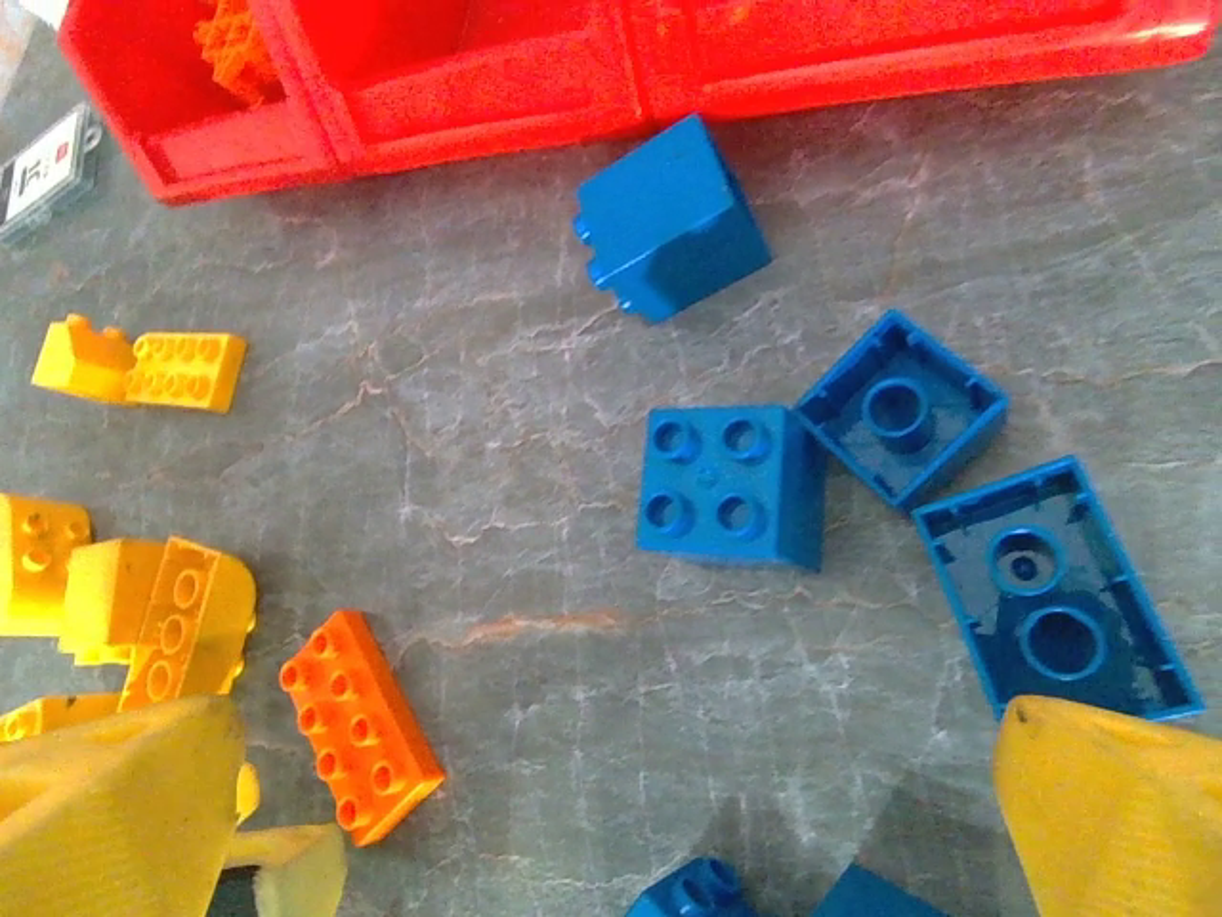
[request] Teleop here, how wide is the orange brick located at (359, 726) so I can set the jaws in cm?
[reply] 3.3 centimeters
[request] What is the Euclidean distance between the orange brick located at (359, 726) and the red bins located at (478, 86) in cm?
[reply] 19.4 centimeters
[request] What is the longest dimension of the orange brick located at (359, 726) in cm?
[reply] 6.3 centimeters
